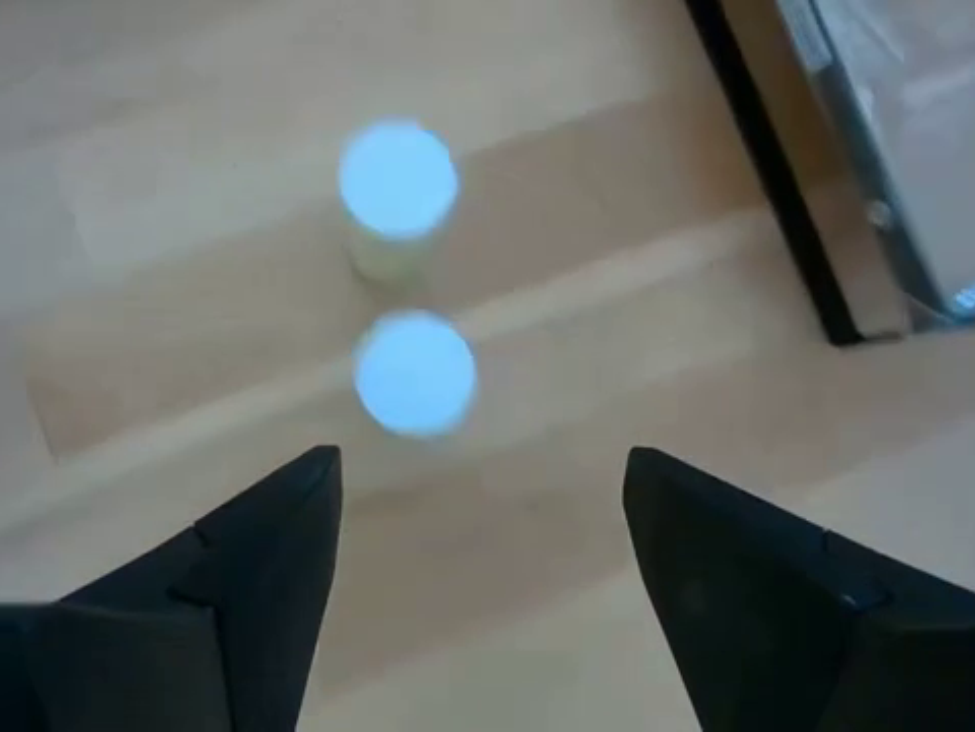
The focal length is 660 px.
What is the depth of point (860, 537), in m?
0.21
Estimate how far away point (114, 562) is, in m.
0.19
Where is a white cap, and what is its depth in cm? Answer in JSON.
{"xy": [413, 358], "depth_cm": 14.3}
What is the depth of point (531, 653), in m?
0.20
